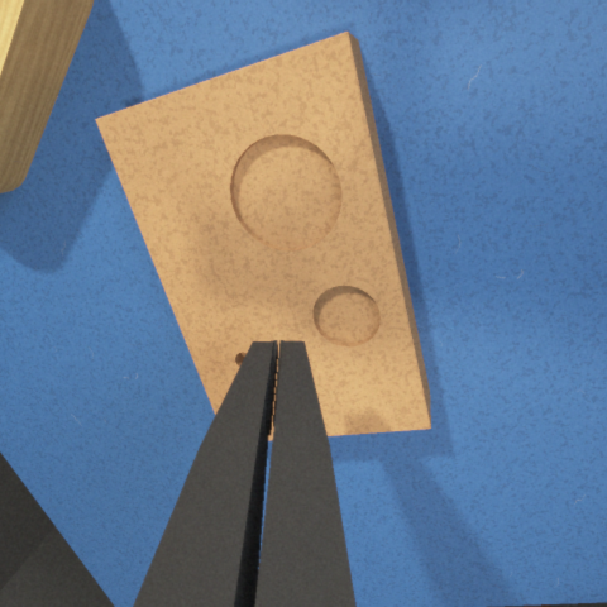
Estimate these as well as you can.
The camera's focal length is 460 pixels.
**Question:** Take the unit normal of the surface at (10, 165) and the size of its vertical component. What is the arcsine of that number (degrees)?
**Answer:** About 0°

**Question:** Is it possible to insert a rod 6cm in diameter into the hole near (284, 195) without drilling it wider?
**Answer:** No

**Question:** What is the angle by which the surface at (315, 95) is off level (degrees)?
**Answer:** About 0°

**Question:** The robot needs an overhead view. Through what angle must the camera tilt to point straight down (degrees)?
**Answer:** About 28°

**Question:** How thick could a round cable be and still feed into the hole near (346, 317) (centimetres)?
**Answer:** About 3cm

